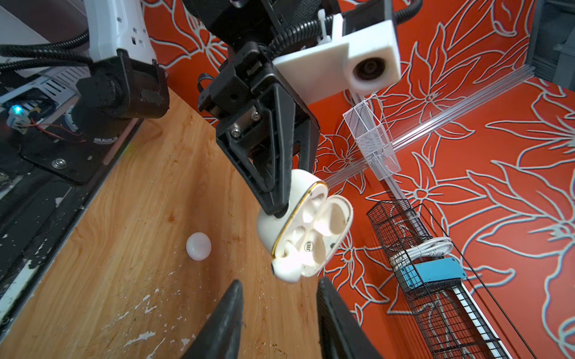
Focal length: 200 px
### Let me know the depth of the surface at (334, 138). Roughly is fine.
0.83 m

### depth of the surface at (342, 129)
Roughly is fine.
0.80 m

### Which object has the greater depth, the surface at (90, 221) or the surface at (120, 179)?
the surface at (120, 179)

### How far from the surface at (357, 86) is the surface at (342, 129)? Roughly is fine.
0.69 m

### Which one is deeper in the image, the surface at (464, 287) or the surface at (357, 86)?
the surface at (464, 287)

